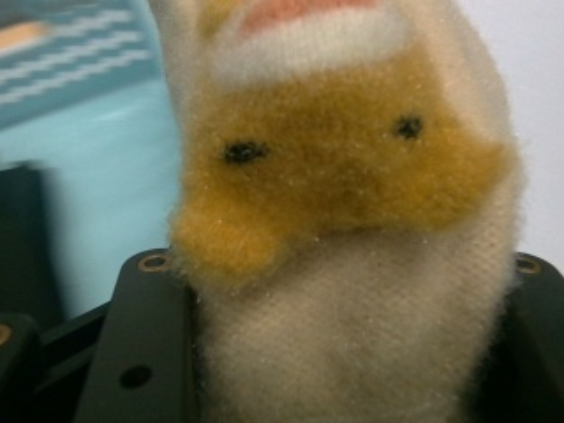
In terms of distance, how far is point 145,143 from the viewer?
259 millimetres

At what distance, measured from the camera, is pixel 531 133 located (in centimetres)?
26.1

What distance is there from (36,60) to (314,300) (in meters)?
0.277

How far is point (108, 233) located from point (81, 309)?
1.83 inches

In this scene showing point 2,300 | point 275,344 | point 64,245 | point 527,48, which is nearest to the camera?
point 275,344

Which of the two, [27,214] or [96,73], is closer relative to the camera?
[27,214]

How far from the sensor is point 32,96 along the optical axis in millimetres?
260

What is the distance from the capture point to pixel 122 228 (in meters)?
0.238

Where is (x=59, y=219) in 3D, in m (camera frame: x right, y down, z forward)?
(-0.136, 0.005, 0.237)

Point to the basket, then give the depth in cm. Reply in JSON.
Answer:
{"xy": [34, 80], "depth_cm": 25.7}

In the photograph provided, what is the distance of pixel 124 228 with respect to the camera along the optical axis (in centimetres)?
23.8

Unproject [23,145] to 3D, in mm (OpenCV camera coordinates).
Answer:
(-172, -44, 259)

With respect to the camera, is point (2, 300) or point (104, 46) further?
point (104, 46)

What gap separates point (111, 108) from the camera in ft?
0.882

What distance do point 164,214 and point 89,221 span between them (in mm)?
47

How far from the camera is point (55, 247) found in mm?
226

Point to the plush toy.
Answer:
(342, 219)

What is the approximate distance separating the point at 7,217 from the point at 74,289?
0.192ft

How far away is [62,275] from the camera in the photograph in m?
0.221
